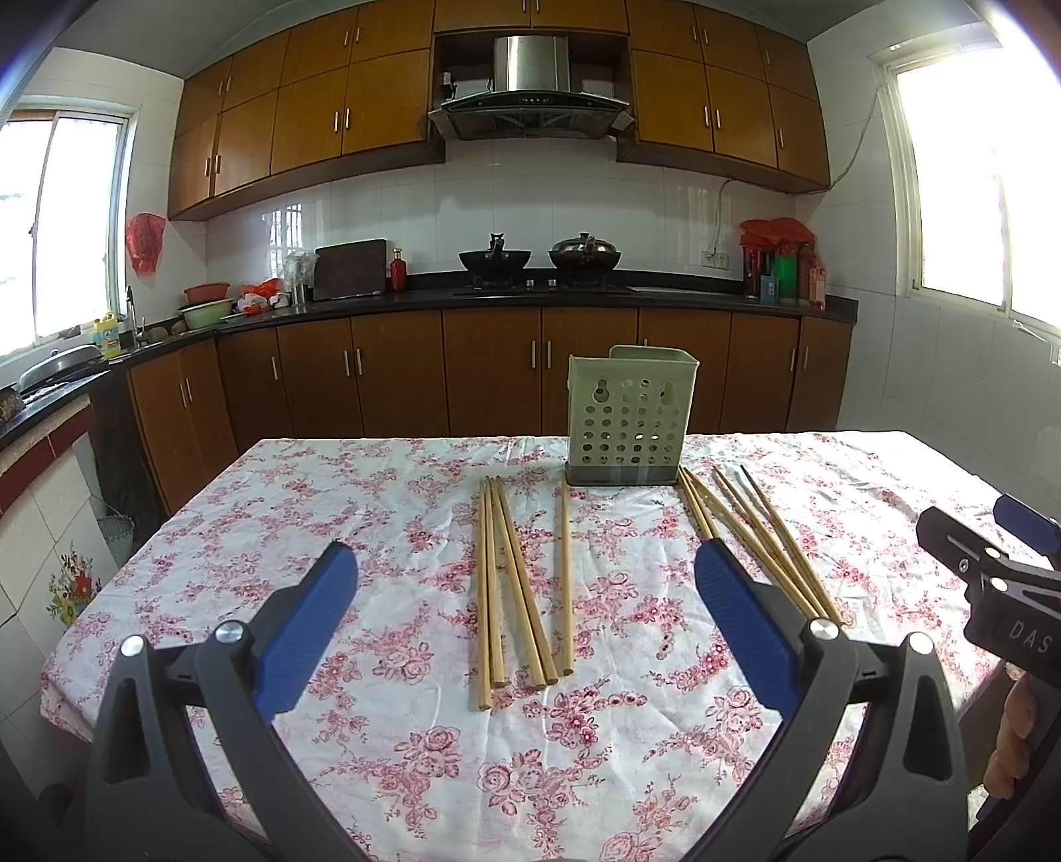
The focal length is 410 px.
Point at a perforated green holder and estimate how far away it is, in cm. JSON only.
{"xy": [630, 415], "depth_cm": 41.1}
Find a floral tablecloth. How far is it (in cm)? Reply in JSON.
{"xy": [398, 763], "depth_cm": 15.7}
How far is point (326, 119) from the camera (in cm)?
128.8
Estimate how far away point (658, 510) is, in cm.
39.2
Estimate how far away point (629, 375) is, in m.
0.39
